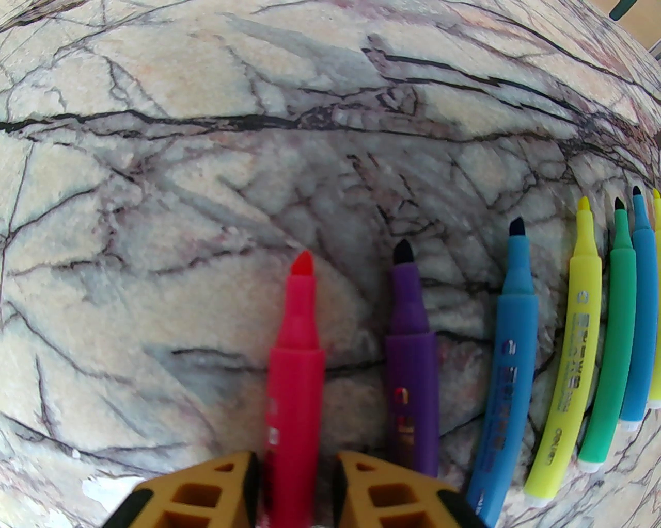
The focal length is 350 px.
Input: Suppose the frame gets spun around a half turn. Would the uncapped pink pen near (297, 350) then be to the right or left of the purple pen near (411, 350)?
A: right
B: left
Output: A
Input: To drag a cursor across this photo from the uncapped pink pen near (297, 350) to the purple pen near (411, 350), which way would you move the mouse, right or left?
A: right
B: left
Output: A
